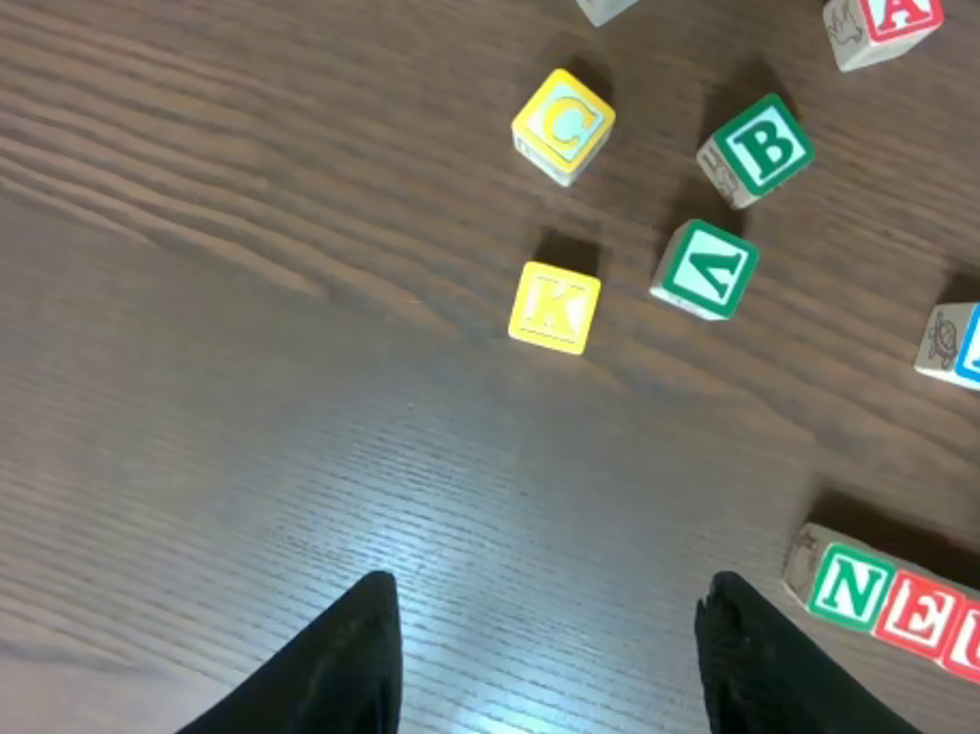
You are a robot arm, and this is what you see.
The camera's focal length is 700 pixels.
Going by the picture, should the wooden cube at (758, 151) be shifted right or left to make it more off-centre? right
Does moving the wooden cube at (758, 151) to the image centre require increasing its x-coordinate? no
